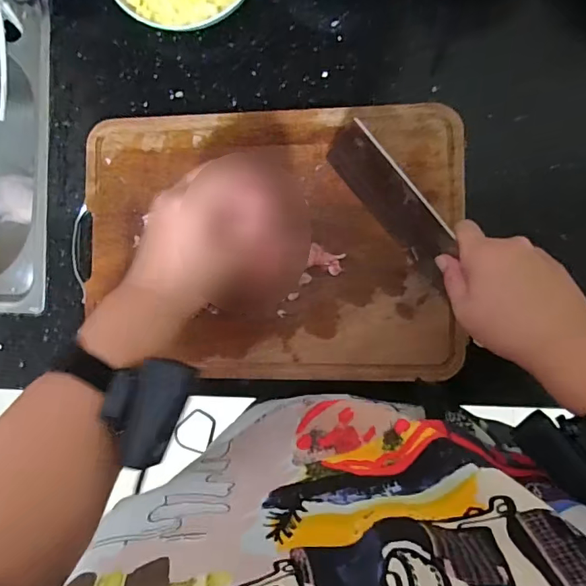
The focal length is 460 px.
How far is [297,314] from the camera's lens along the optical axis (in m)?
0.48

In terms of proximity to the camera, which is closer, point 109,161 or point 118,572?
point 118,572

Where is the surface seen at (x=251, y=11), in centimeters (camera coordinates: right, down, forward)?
(-4.6, -31.2, 50.9)

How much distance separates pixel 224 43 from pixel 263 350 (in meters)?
0.34

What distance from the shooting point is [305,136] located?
48.2 centimetres

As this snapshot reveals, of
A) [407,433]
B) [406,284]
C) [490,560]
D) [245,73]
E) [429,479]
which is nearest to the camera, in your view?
[490,560]

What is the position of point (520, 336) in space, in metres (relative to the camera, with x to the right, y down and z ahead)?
(0.161, 0.031, 0.325)

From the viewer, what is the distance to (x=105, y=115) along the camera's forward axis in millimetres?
535

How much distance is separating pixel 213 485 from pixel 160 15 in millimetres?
483

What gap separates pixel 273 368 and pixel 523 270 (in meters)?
0.25

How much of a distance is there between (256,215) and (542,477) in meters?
0.29

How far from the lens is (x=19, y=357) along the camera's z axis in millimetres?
541

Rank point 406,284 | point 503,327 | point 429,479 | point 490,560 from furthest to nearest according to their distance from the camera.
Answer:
point 406,284
point 503,327
point 429,479
point 490,560

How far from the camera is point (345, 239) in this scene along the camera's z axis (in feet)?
1.56

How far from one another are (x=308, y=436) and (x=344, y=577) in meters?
0.13

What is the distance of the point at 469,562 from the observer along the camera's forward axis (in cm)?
20.2

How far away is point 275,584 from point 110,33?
0.58 metres

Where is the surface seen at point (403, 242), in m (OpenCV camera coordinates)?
(0.111, -0.051, 0.462)

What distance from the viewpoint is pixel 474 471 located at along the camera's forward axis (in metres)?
0.25

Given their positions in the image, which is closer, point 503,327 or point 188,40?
point 503,327

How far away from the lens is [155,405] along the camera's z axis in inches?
11.32

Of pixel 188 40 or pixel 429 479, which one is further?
pixel 188 40

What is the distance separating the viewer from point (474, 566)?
20.0 centimetres
